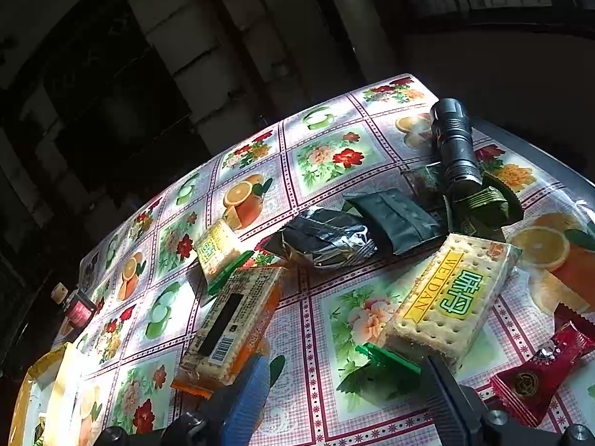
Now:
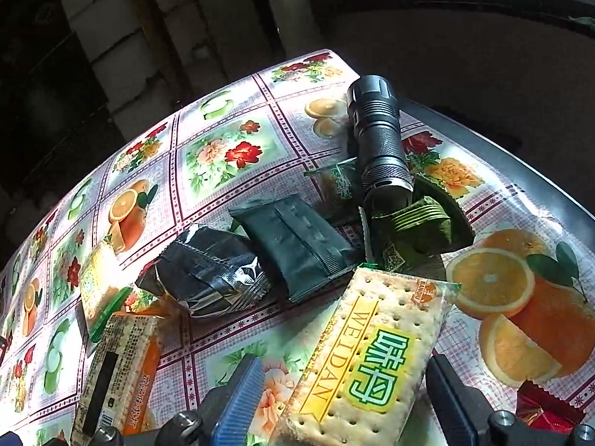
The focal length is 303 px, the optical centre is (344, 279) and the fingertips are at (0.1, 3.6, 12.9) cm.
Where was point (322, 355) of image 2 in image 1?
[422, 283]
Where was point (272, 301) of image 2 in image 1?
[378, 259]
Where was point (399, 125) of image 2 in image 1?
[471, 139]
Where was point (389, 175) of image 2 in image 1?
[465, 172]
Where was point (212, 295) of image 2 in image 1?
[333, 251]
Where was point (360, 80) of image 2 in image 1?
[440, 103]
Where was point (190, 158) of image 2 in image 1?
[300, 159]
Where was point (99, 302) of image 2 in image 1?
[221, 261]
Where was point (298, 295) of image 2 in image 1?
[400, 251]
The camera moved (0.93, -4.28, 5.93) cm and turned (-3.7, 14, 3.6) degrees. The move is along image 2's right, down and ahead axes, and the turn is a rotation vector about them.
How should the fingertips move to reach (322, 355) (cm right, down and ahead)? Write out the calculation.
In image 1: (422, 283)
Lens distortion: small
Without the rotation = (422, 283) rotated by (3.7, -14, -3.6) degrees = (346, 261)
Parallax in y = 261 − 355 = -94 px
Pixels from centre = 261 − 279 = -18 px
Depth = (focal length × move down − pixels from centre × move ahead) / parallax = (303 × (-4.28) − (-18) × 5.93) / (-94) = (-1296.84 − (-106.74)) / (-94) = -1190.1 / (-94) = 12.7 cm
Right of the camera = (x − centre x) × depth / focal length = (322 − 344) × 12.7 / 303 = -0.9 cm
Down from the camera = (y − centre y) × depth / focal length = (355 − 279) × 12.7 / 303 = 3.2 cm
Offset = (right, down, depth) − fingertips = (-0.9, 3.2, 12.7) − (0.1, 3.6, 12.9) = (-1.0, -0.4, -0.2) cm
If I closed now, would that point be between the fingertips? yes
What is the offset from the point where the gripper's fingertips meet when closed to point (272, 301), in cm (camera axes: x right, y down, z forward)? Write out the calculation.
In image 1: (378, 259)
Lens distortion: small
Without the rotation = (378, 259) rotated by (3.7, -14, -3.6) degrees = (302, 239)
Parallax in y = 239 − 301 = -62 px
Pixels from centre = 239 − 279 = -40 px
Depth = (focal length × move down − pixels from centre × move ahead) / parallax = (303 × (-4.28) − (-40) × 5.93) / (-62) = (-1296.84 − (-237.2)) / (-62) = -1059.64 / (-62) = 17.1 cm
Right of the camera = (x − centre x) × depth / focal length = (272 − 344) × 17.1 / 303 = -4.1 cm
Down from the camera = (y − centre y) × depth / focal length = (301 − 279) × 17.1 / 303 = 1.2 cm
Offset = (right, down, depth) − fingertips = (-4.1, 1.2, 17.1) − (0.1, 3.6, 12.9) = (-4.2, -2.4, 4.2) cm
If I closed now, would that point be between the fingertips? no
